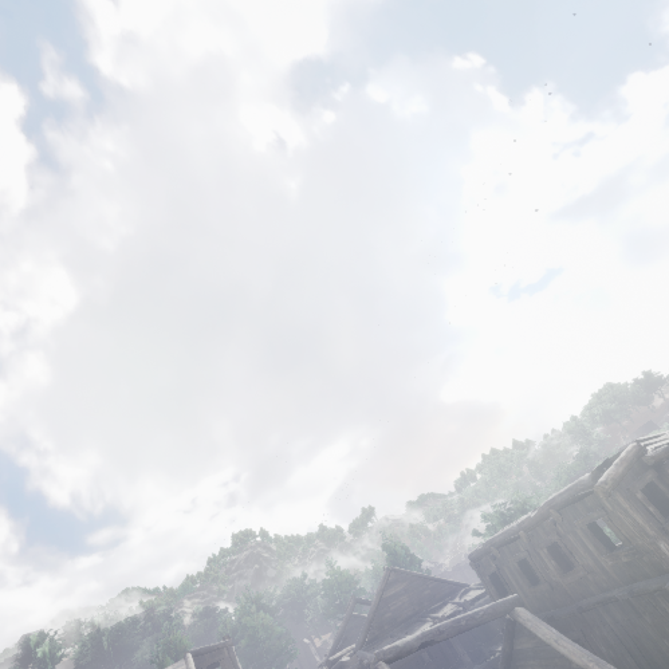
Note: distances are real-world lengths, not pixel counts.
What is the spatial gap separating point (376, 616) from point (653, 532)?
61.1 feet

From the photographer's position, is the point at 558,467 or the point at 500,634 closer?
the point at 500,634

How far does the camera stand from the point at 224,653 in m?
22.6

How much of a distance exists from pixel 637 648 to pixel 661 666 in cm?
61

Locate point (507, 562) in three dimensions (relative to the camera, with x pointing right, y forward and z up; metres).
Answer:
(6.86, 17.51, -9.30)

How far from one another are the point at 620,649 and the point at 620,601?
67.8 inches

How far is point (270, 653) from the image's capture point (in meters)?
36.9

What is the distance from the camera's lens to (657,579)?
12143 mm

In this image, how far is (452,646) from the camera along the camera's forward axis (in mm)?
24908

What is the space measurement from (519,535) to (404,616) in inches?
533

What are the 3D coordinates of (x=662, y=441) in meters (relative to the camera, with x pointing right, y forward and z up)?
(10.45, 14.62, -3.55)

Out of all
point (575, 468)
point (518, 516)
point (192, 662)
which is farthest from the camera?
point (575, 468)

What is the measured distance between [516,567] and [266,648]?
31.1 meters

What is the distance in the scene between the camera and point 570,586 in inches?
588

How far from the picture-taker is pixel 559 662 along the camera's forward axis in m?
12.3

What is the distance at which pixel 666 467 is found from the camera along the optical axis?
13661 mm

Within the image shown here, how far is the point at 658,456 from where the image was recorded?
13.6 m

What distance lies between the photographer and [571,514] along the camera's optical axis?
14.2 metres

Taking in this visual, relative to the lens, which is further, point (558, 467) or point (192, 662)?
point (558, 467)

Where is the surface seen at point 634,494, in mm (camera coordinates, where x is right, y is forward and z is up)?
(8605, 13016, -4713)

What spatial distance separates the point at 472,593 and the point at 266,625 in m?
22.0

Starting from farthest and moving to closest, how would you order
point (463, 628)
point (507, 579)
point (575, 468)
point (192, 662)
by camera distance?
1. point (575, 468)
2. point (192, 662)
3. point (507, 579)
4. point (463, 628)

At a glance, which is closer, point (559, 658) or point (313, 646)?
point (559, 658)
